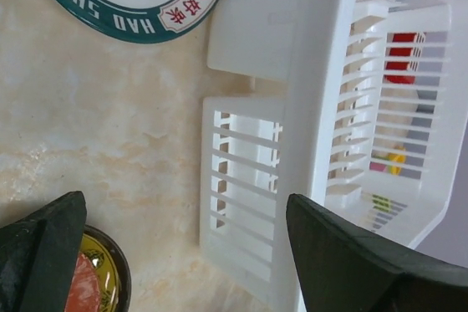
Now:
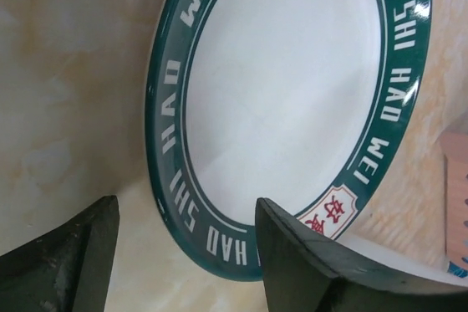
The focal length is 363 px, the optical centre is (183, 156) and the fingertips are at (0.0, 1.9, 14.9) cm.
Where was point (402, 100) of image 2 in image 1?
out of view
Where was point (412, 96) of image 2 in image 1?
out of view
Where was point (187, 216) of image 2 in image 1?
[90, 9]
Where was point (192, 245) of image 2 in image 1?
[104, 26]
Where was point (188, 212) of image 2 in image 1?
[89, 7]
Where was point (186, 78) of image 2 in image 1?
out of view
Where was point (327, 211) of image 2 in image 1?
out of view
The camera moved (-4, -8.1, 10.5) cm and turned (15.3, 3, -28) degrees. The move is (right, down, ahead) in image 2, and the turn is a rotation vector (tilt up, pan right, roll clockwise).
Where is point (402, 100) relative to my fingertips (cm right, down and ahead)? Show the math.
Match in image 1: out of view, so can't triangulate
Depth by eye: about 23.2 cm
Right of the camera: about 14.2 cm
Down from the camera: about -3.6 cm
Offset = (right, down, depth) - fingertips = (14.2, -3.6, 23.2) - (0.0, 1.9, 14.9) = (14.2, -5.5, 8.3) cm
Between the fingers? no
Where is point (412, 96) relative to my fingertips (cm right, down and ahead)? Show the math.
Match in image 1: out of view, so can't triangulate
Depth by eye: about 23.1 cm
Right of the camera: about 14.8 cm
Down from the camera: about -3.9 cm
Offset = (right, down, depth) - fingertips = (14.8, -3.9, 23.1) - (0.0, 1.9, 14.9) = (14.8, -5.8, 8.2) cm
Between the fingers? no
